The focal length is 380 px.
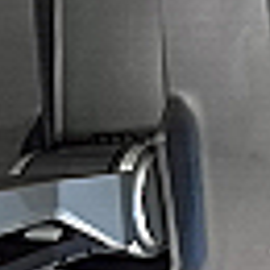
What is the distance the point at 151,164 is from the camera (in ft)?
1.31

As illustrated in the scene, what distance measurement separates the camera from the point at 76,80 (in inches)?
21.62

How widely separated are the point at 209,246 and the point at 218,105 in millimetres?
161

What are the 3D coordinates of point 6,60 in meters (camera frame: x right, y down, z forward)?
(-0.183, -0.108, 0.570)

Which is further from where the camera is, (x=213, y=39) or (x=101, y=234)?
(x=213, y=39)

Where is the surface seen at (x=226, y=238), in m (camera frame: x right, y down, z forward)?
(0.102, 0.117, 0.409)

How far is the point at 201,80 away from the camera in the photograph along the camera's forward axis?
41.8 cm

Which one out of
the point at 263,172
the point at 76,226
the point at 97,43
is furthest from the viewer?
the point at 97,43

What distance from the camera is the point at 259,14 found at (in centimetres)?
38.8

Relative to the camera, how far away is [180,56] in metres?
0.43

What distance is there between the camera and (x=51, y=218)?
29.7 centimetres

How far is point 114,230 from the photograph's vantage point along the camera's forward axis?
1.177ft

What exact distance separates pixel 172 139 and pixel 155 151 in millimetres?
24

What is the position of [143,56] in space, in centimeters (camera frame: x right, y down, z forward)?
(1.2, -10.2, 48.9)

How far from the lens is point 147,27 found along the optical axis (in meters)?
0.49

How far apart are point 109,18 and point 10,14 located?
147 mm

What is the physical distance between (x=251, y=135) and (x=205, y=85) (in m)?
0.08

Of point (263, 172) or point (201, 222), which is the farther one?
point (201, 222)

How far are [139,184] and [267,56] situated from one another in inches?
7.54

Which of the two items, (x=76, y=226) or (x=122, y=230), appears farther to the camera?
(x=122, y=230)

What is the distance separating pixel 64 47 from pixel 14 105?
0.361 feet

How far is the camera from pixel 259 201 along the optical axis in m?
0.39

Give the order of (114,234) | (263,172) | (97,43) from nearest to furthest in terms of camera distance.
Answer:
(114,234)
(263,172)
(97,43)
